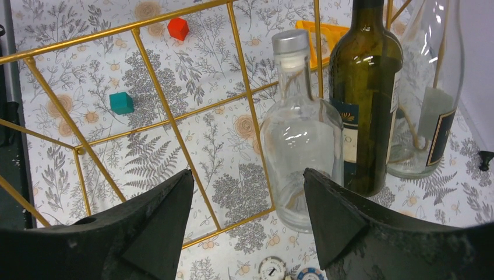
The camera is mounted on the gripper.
In a horizontally mirrored copy of this shot, the wine bottle at (366, 59) sits on which side of the grey cap at (290, 40), right or left? left
Drawing a vertical line through the wine bottle at (366, 59), how many of the grey cap at (290, 40) and the wine bottle at (366, 59) lie strictly to its right in the picture: none or one? none
